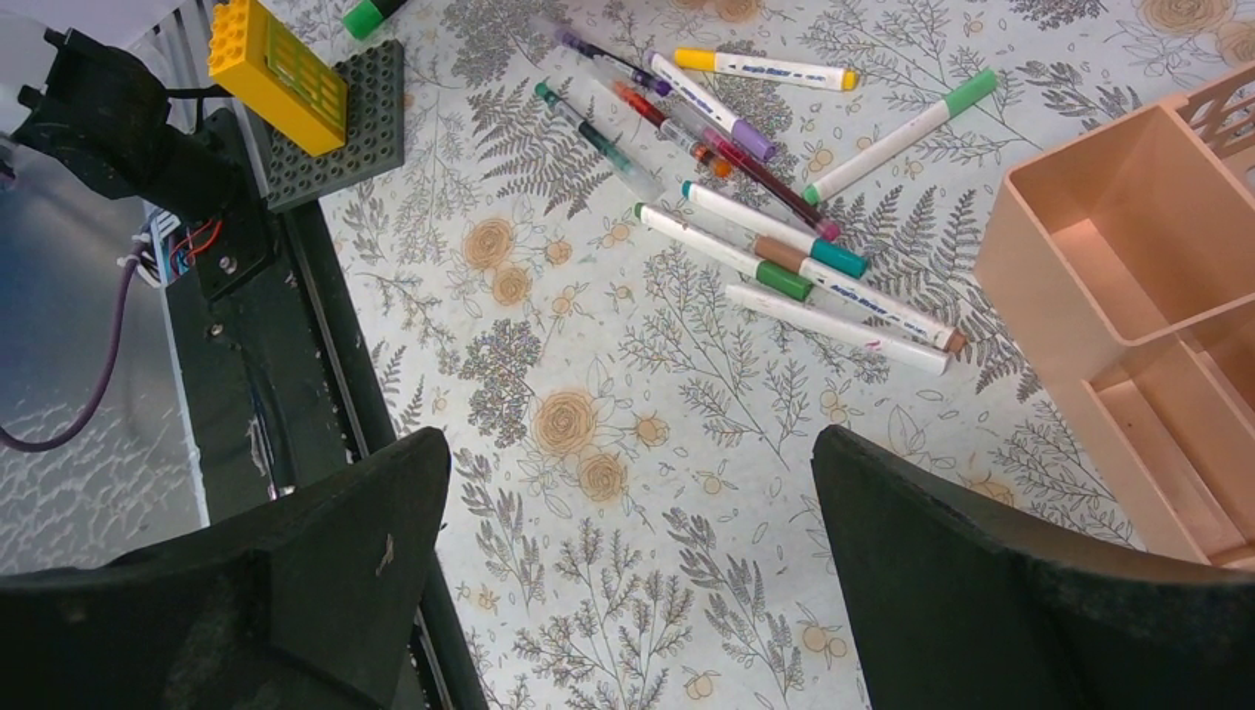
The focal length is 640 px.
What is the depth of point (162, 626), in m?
0.060
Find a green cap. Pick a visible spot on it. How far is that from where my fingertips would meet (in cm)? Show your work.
Where the fingertips would meet: at (630, 441), depth ≈ 14.9 cm
Green cap: at (773, 277), depth ≈ 36.1 cm
Forward = object depth - fingertip depth = 36.1 - 14.9 = 21.2 cm
Right of the fingertips ≈ 8.0 cm
Down from the fingertips ≈ -6.6 cm
Total distance = √(forward² + right² + down²) = √(21.2² + 8.0² + (-6.6)²) = 23.6 cm
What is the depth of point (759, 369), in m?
0.357
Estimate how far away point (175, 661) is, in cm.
6.2
